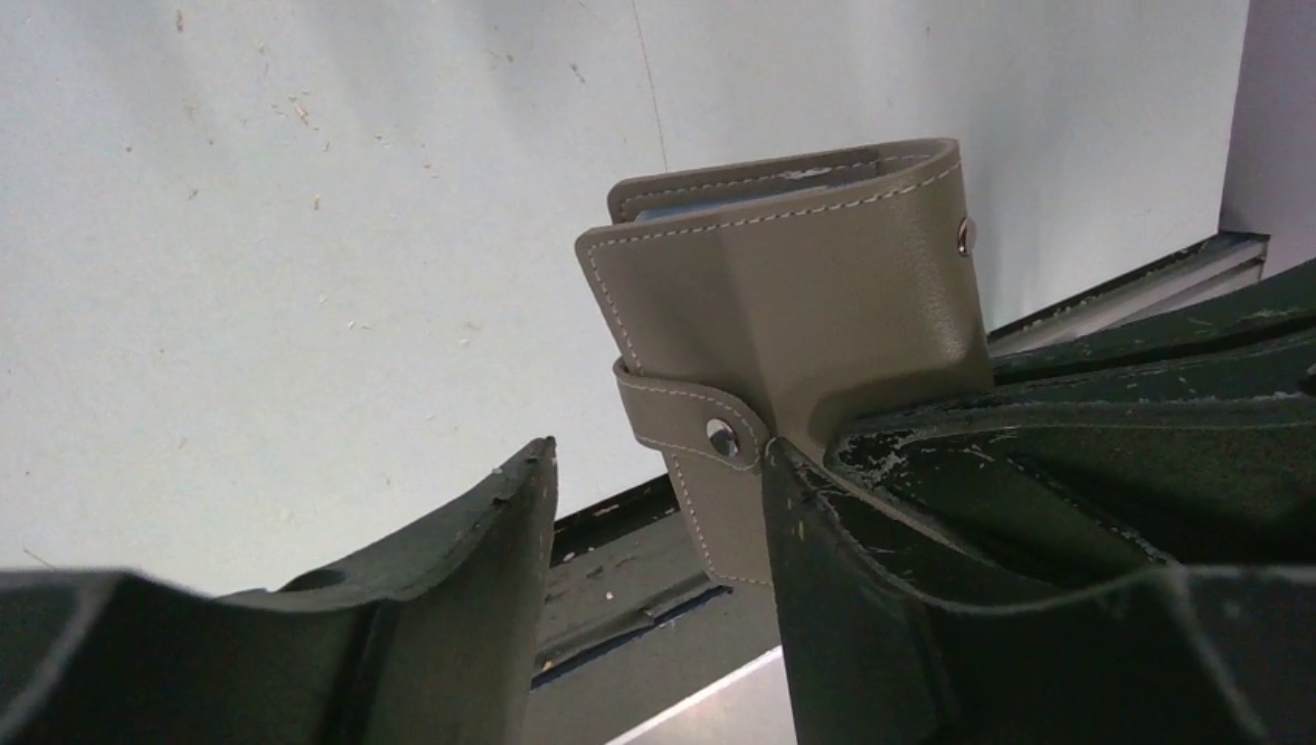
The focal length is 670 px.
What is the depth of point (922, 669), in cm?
5.7
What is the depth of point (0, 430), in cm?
21.1
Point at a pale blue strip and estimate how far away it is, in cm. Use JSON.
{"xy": [685, 207], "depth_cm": 13.7}
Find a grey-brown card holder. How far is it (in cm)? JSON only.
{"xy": [792, 297], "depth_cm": 12.5}
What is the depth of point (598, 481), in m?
0.313
